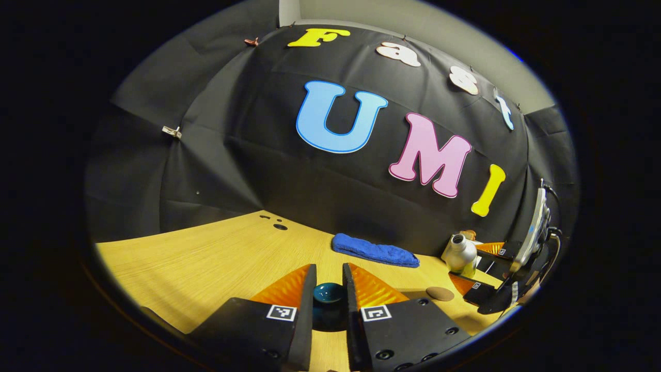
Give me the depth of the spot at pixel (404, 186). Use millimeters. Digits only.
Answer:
688
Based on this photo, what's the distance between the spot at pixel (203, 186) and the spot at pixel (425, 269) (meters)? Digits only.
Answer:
1.029
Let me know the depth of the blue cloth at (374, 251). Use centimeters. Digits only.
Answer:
61.4
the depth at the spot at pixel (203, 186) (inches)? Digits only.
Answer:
22.5
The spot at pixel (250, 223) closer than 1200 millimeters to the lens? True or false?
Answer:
true
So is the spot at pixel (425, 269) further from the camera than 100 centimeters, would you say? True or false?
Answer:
false
